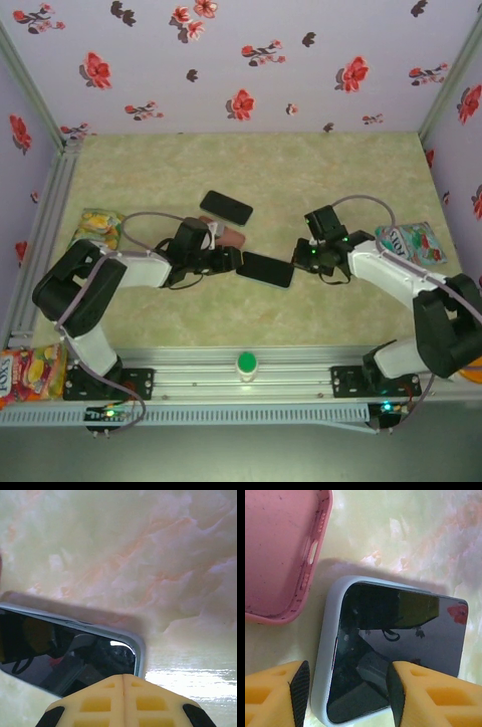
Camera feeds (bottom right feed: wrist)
- What is the depth gap between the gripper fingertips and the pale grey-blue phone case at x=325, y=639, along the approach direction only? Measure in inches. Format: JSON
- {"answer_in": 0.6}
- Q: lateral offset of the dark-screened phone at x=404, y=627 from the end effector's fingertips. Measure in inches. Format: JSON Count right as positive.
- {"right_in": 1.3}
- Is the pale grey-blue phone case at x=325, y=639 positioned to the left or right of the gripper in this frame? Format: JSON
- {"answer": "left"}
- How far does the TCP still need to travel forward to reach the level of the dark-screened phone at x=404, y=627? Measure in inches. Format: JSON
- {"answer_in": 1.7}
